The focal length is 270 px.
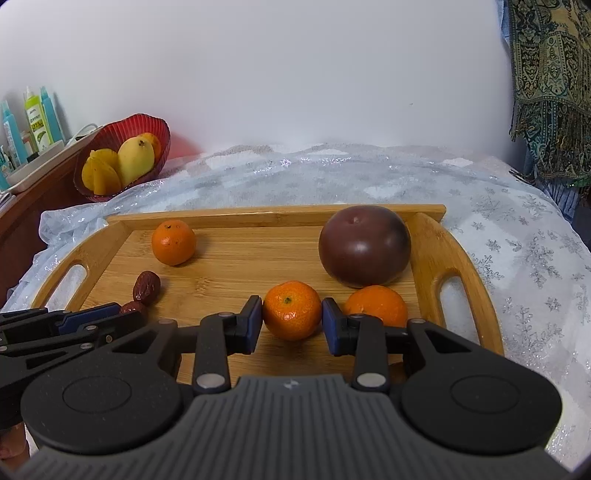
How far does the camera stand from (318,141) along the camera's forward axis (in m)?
0.542

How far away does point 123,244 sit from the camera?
27.6 centimetres

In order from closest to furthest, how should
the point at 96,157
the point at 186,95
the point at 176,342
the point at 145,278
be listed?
the point at 176,342 → the point at 145,278 → the point at 96,157 → the point at 186,95

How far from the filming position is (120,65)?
17.90 inches

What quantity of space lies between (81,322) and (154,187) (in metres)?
0.274

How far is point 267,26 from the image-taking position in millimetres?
401

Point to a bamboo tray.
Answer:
(453, 255)

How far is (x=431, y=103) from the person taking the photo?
0.448 meters

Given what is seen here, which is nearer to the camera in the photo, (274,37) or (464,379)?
(464,379)

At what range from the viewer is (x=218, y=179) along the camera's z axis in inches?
15.66

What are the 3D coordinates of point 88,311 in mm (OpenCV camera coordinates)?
(-150, 55, 155)

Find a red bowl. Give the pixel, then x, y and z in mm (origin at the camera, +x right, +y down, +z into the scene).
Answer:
[122,129], at (-377, -235, 492)

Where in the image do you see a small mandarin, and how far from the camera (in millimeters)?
[292, 309], 135 millimeters

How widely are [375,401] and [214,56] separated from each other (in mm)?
584

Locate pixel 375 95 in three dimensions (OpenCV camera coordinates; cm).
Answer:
(15.8, -26.8, 46.3)

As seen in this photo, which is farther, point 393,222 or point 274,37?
point 274,37

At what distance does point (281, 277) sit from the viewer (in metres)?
0.212

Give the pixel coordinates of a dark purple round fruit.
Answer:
(365, 246)

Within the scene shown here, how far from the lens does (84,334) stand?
119mm

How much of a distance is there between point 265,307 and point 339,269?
0.063 metres

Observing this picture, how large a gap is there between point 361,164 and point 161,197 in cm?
29.4
